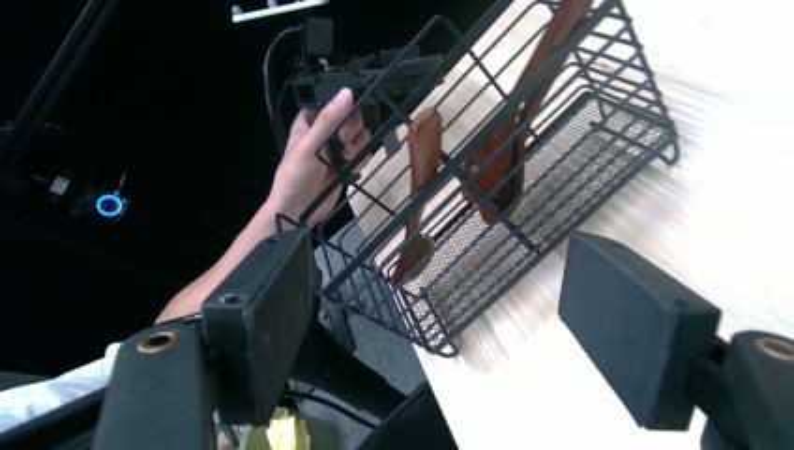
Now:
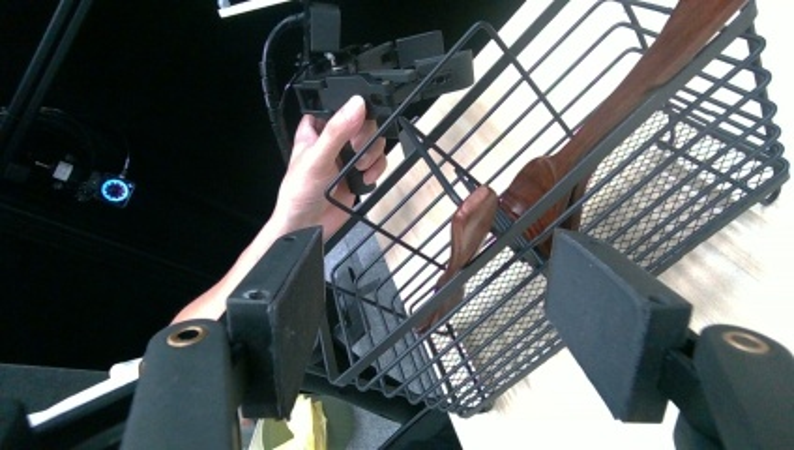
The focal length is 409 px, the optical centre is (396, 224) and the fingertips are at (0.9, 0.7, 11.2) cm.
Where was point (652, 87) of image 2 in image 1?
[553, 48]
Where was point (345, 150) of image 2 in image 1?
[333, 139]
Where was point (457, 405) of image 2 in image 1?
[427, 344]
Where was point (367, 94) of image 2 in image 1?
[354, 87]
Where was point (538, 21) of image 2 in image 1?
[487, 17]
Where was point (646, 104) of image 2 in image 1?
[549, 60]
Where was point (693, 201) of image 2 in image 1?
[609, 162]
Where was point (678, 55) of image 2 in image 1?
[566, 21]
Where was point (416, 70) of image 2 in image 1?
[395, 68]
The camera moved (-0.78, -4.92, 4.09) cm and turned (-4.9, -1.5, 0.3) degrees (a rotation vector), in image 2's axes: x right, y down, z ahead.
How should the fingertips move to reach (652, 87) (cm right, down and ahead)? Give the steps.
Match in image 1: (553, 48)
Lens distortion: small
Corrected for the turn = (553, 48) rotated by (4.9, 1.5, -0.3) degrees = (571, 2)
Parallax in y = 2 - 87 = -85 px
Pixels from centre = 2 - 224 = -222 px
Depth = (focal length · move down - pixels from centre · move ahead) / parallax = (409 · (-4.92) - (-222) · 4.09) / (-85) = (-2012.28 - (-907.98)) / (-85) = -1104.3 / (-85) = 13.0 cm
Right of the camera = (x - centre x) · depth / focal length = (652 - 396) · 13.0 / 409 = 8.1 cm
Down from the camera = (y - centre y) · depth / focal length = (87 - 224) · 13.0 / 409 = -4.4 cm
From the fingertips = (right, down, depth) - fingertips = (8.1, -4.4, 13.0) - (0.9, 0.7, 11.2) = (7.2, -5.1, 1.8) cm
If I closed now, would that point be between the fingertips? no
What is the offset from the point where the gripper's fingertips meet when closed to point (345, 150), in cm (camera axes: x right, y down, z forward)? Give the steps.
Match in image 1: (333, 139)
Lens distortion: small
Corrected for the turn = (333, 139) rotated by (4.9, 1.5, -0.3) degrees = (342, 102)
Parallax in y = 102 - 150 = -48 px
Pixels from centre = 102 - 224 = -122 px
Depth = (focal length · move down - pixels from centre · move ahead) / parallax = (409 · (-4.92) - (-122) · 4.09) / (-48) = (-2012.28 - (-498.98)) / (-48) = -1513.3 / (-48) = 31.5 cm
Right of the camera = (x - centre x) · depth / focal length = (345 - 396) · 31.5 / 409 = -3.9 cm
Down from the camera = (y - centre y) · depth / focal length = (150 - 224) · 31.5 / 409 = -5.7 cm
From the fingertips = (right, down, depth) - fingertips = (-3.9, -5.7, 31.5) - (0.9, 0.7, 11.2) = (-4.8, -6.4, 20.3) cm
If I closed now, would that point be between the fingertips? no
